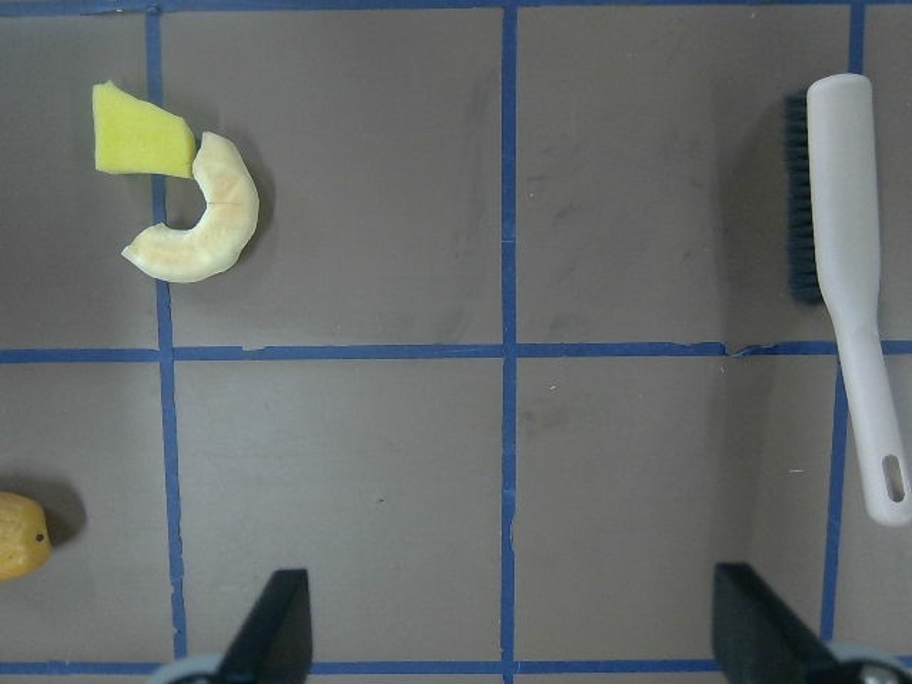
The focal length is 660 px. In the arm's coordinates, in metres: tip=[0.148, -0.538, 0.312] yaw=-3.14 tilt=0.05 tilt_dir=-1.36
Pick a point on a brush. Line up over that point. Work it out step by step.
Brush: pixel (834, 221)
Going straight down, the gripper lands at: (482, 404)
Error right in the image ≈ 0.217 m
Error up in the image ≈ 0.118 m
Image right, in the arm's axes = (cos(yaw), sin(yaw)) = (cos(-3.14), sin(-3.14)) = (-1.000, -0.002)
Image up, in the arm's axes = (-sin(yaw), cos(yaw)) = (0.002, -1.000)
Move = error right × image right + error up × image up = 0.217 × (-1.000, -0.002) + 0.118 × (0.002, -1.000) = (-0.217, -0.118) m
Target = tip + move = (0.148, -0.538) + (-0.217, -0.118) = (-0.069, -0.656) m
Distance to move = √((-0.217)² + (-0.118)²) = 0.247 m
Lined up before the move (within 0.02 m)? 0.247 ≥ 0.02, so no
